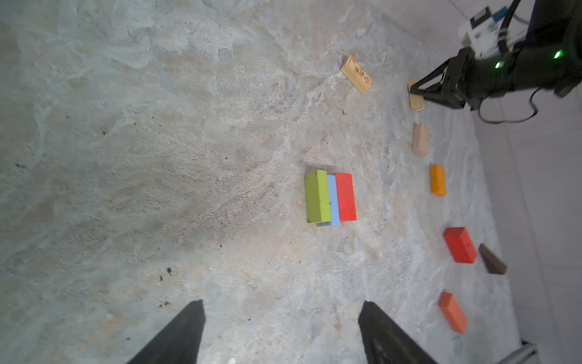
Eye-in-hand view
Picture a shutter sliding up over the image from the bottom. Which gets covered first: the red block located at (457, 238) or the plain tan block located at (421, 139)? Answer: the red block
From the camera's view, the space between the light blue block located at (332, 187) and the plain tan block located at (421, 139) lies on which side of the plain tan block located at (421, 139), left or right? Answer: left
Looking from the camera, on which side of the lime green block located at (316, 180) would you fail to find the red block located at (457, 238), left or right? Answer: left
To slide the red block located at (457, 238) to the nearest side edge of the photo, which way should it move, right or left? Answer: right
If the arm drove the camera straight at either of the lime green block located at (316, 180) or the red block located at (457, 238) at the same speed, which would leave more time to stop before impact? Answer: the red block
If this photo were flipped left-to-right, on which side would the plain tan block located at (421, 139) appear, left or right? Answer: left
